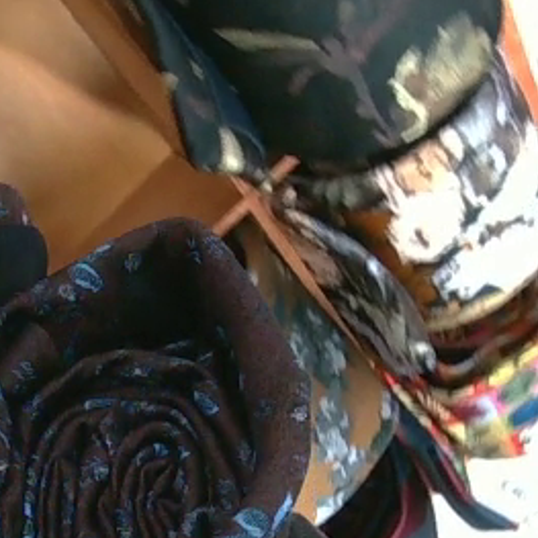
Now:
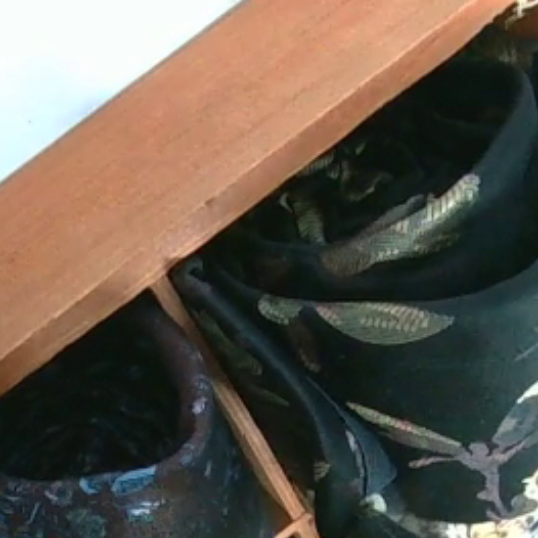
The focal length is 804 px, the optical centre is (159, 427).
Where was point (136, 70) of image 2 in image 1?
out of view
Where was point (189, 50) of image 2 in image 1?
out of view
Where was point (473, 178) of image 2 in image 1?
out of view
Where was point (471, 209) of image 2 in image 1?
out of view
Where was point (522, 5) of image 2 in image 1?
out of view
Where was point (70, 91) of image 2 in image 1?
out of view
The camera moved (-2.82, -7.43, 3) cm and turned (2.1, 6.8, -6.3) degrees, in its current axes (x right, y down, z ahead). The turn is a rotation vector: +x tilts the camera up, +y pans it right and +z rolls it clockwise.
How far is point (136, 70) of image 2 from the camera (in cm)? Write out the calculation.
Match in image 1: out of view, so can't triangulate
Depth ≈ 15.7 cm
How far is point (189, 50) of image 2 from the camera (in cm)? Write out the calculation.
Match in image 1: out of view, so can't triangulate
Depth ≈ 15.7 cm
